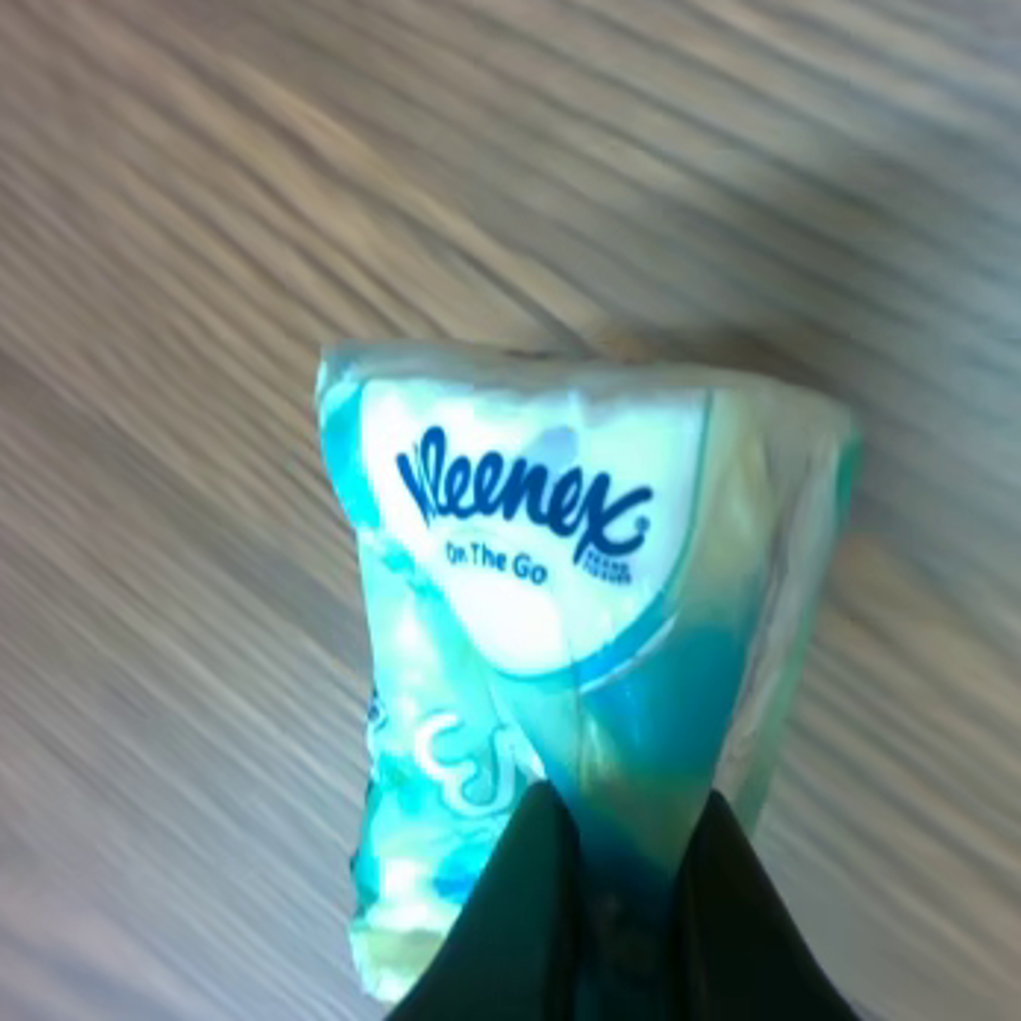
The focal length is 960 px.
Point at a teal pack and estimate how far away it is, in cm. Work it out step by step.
Location: (592, 504)
Opposite edges: (584, 363), (621, 962)
Apparent size = √((621 - 584)² + (962 - 363)²) = 600 px
Actual size ≈ 5.5 cm
Depth = focal length · actual size / apparent size = 960 · 5.5 / 600 = 8.8 cm
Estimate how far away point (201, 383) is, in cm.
17.7
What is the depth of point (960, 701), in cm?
15.7
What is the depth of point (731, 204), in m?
0.154
